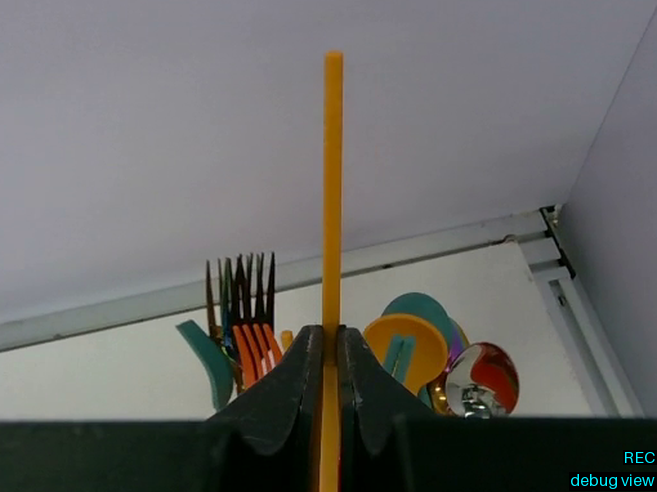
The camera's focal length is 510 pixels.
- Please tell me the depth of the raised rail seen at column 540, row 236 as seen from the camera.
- 44.5 centimetres
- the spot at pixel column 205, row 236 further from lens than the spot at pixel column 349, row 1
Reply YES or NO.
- YES
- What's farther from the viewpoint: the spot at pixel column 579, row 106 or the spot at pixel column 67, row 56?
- the spot at pixel column 579, row 106
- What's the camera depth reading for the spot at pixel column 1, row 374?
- 40.9 centimetres
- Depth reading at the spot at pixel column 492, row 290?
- 40.1 centimetres
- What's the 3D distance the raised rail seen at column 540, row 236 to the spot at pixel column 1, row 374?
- 47.0 centimetres
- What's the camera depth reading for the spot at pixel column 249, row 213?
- 38.5 centimetres
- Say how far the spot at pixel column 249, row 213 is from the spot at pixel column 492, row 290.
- 20.0 centimetres
